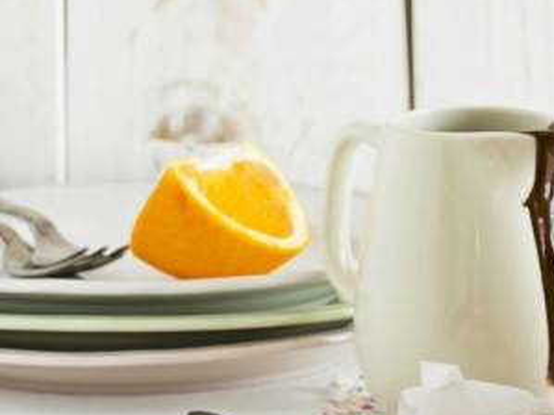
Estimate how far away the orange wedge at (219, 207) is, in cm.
216.8
